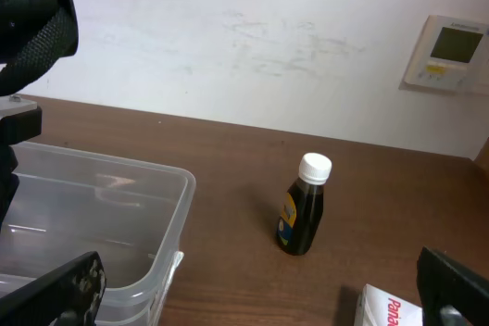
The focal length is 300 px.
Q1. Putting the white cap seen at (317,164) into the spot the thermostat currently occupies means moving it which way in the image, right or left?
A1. Right

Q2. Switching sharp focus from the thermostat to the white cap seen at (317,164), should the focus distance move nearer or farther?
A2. Nearer

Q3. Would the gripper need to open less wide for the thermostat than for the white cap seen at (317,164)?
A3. No

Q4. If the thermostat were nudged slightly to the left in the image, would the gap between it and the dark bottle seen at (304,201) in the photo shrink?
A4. Yes

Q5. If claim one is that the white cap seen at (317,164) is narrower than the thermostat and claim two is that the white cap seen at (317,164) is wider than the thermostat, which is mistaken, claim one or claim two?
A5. Claim two

